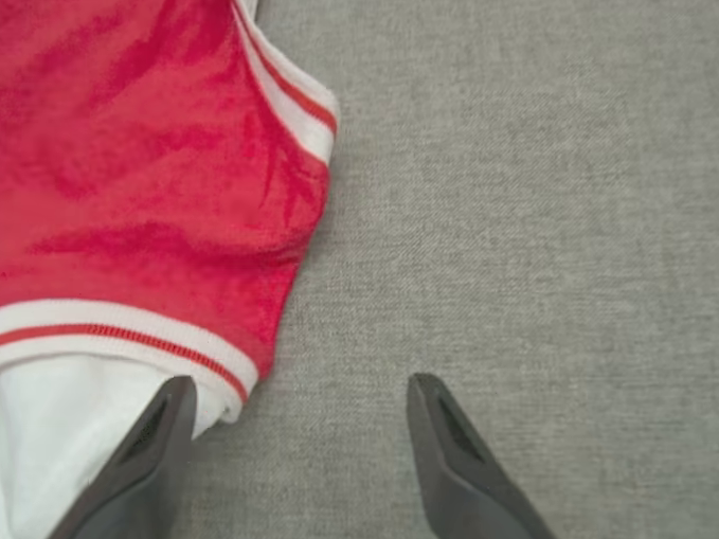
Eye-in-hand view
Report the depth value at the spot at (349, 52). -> 17.0cm from the camera.
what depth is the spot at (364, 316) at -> I'd say 12.9cm.
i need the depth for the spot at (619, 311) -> I'd estimate 12.5cm.
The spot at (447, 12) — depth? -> The depth is 17.4cm.
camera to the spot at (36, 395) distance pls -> 10.4cm.
